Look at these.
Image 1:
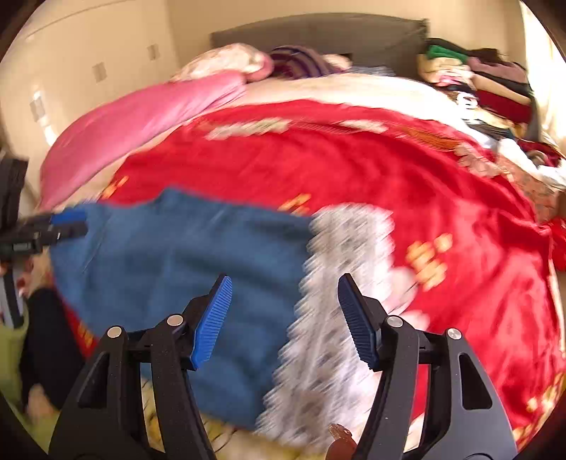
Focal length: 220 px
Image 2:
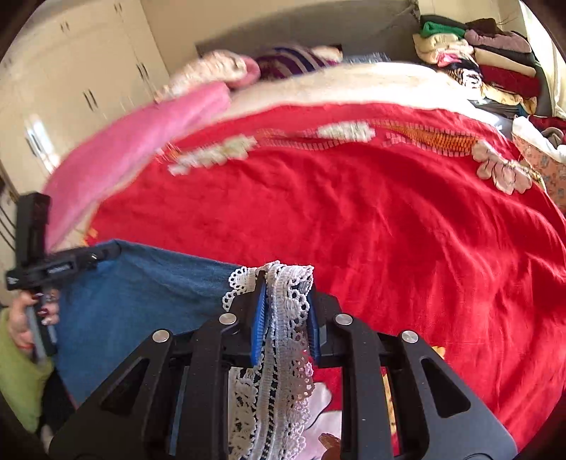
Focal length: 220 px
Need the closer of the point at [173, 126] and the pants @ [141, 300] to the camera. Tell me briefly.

Looks like the pants @ [141, 300].

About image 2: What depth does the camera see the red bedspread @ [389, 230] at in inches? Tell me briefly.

Depth: 6.9 inches.

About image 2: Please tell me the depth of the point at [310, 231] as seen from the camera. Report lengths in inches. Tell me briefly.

8.2 inches.

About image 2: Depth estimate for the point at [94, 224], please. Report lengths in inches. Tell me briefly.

Depth: 14.5 inches.

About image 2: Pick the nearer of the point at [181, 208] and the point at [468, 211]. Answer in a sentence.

The point at [468, 211] sits closer.

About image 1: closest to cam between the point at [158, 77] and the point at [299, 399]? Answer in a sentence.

It's the point at [299, 399].

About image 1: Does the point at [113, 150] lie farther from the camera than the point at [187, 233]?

Yes

